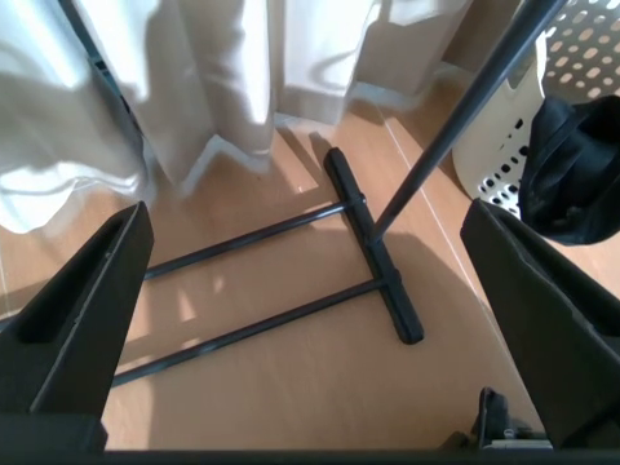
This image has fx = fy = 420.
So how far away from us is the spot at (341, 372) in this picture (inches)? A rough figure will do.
30 inches.
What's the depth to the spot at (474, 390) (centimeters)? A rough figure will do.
76 centimeters.
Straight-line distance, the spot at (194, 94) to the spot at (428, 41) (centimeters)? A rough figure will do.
43 centimeters.
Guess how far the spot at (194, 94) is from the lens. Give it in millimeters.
683 millimeters.
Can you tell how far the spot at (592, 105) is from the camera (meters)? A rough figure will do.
0.55 meters.
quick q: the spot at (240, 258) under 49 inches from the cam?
Yes.
